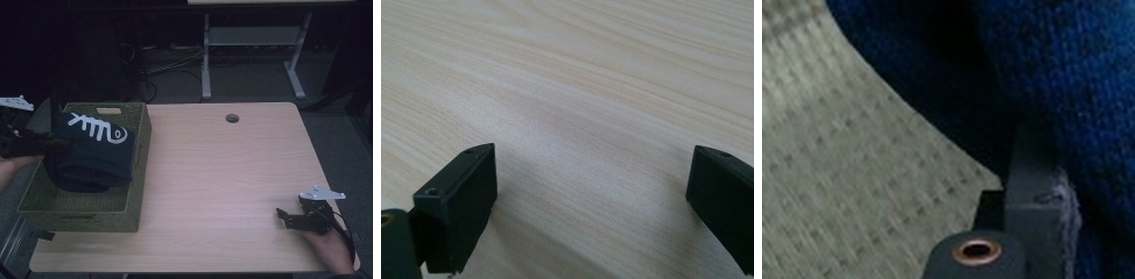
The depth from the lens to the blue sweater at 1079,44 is 0.079 m.
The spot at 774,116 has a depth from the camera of 0.399 m.
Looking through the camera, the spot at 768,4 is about 0.434 m away.
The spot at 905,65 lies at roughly 0.100 m from the camera.
